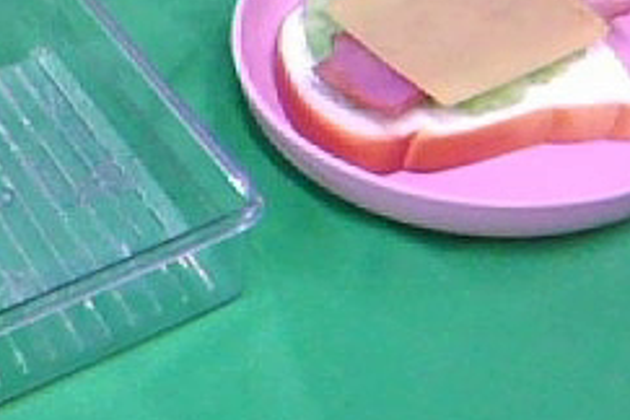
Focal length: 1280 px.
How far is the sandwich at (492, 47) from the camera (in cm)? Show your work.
Real size ≈ 13.4 cm
Edges: (274, 68), (610, 36)
Apparent size = √((610 - 274)² + (68 - 36)²) = 338 px
Distance = focal length · real size / apparent size = 1280 · 13.4 / 338 = 50.7 cm
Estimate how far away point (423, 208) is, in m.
0.475
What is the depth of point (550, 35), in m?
0.516
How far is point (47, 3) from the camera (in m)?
0.563
